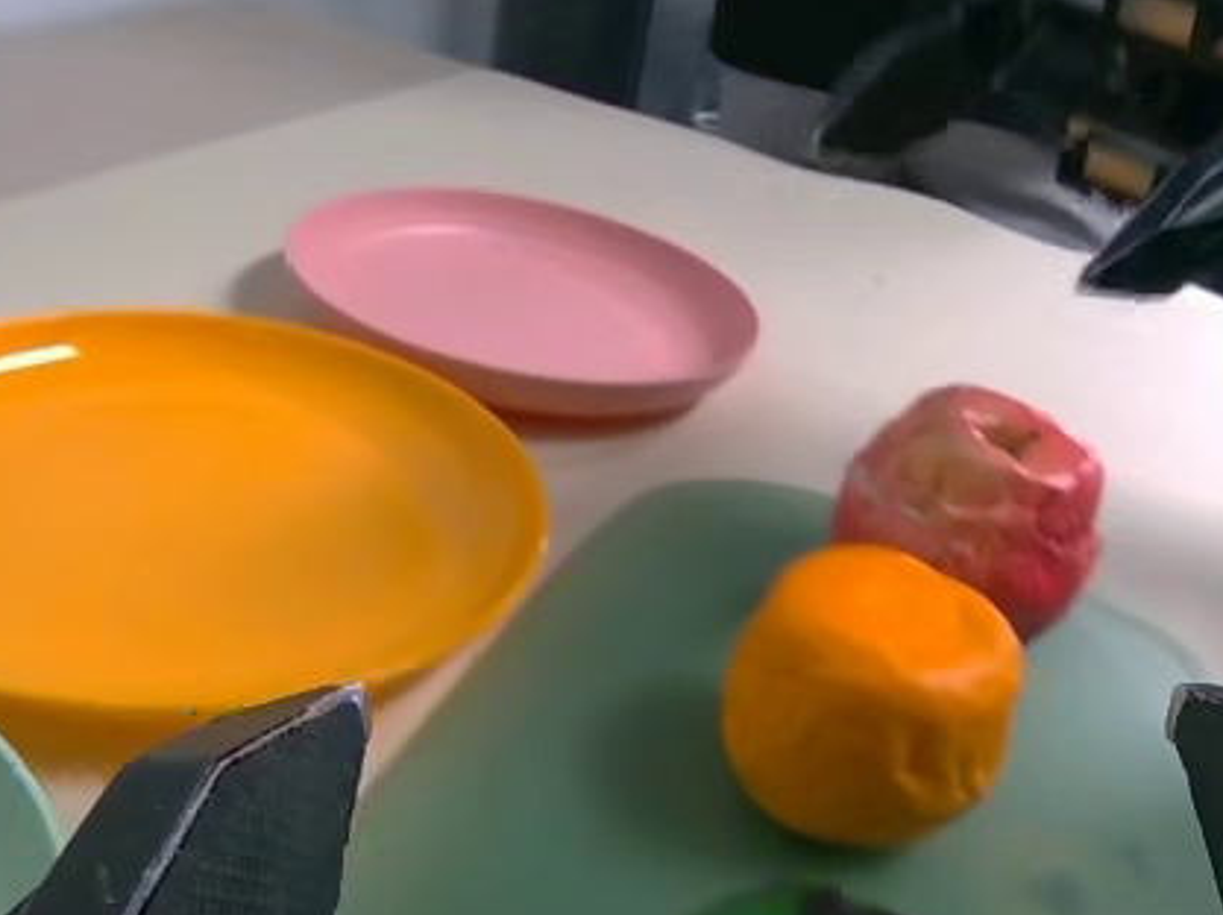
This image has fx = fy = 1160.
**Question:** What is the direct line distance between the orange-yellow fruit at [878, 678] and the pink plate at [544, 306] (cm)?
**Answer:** 31.7 cm.

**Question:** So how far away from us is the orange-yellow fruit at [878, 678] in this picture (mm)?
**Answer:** 249 mm.

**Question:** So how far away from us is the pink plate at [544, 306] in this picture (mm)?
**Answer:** 508 mm.

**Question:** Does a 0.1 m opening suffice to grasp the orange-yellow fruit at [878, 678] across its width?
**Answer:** Yes.

